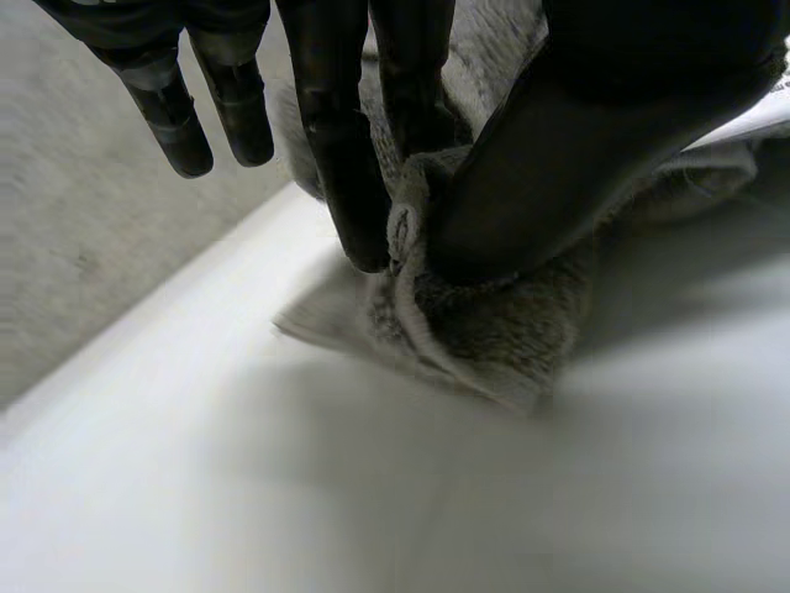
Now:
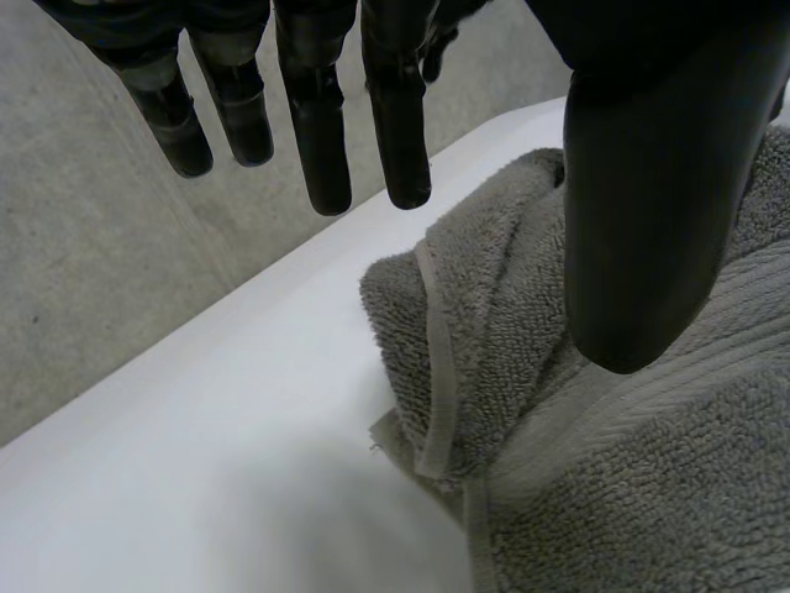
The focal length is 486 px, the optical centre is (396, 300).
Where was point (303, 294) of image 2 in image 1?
[10, 463]
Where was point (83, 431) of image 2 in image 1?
out of view
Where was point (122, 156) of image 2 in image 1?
out of view
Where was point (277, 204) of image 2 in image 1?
[14, 313]
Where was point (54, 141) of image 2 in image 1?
out of view
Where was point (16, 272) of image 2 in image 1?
out of view
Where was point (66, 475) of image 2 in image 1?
out of view
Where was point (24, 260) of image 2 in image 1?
out of view
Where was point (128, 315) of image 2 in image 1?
out of view
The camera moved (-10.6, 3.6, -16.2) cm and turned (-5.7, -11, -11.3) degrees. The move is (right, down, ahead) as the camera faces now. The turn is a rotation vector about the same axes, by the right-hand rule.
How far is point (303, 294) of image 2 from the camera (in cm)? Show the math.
Match in image 1: (10, 463)
Lens distortion: small
Without the rotation = (10, 463) rotated by (5.7, 11, 11.3) degrees = (133, 336)
Disparity in x = 133 - 303 = -170 px
Pixels from centre = 133 - 396 = -263 px
Depth = (focal length · move right - pixels from centre · move ahead) / disparity = (486 · (-10.6) - (-263) · (-16.2)) / (-170) = (-5151.6 - 4260.6) / (-170) = -9412.2 / (-170) = 55.4 cm
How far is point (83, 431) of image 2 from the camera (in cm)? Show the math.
Match in image 1: out of view, so can't triangulate
Depth by eye ≈ 47.8 cm
